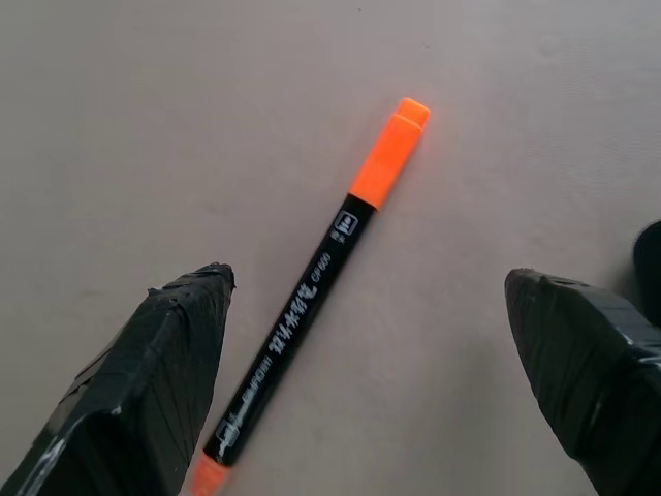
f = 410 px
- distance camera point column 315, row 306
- About 12.1 cm from the camera.
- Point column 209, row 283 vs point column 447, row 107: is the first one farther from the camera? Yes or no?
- no
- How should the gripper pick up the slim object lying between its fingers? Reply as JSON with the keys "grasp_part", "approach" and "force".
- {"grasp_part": "middle of the barrel", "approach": "from above, with the fingers closing across its narrow width", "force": "light to moderate"}
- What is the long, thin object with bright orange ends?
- It is a marker pen.
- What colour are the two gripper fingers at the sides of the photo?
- The gripper fingers are black.
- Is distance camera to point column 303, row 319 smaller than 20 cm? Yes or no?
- yes
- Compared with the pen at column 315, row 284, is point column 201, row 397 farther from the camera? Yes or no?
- no
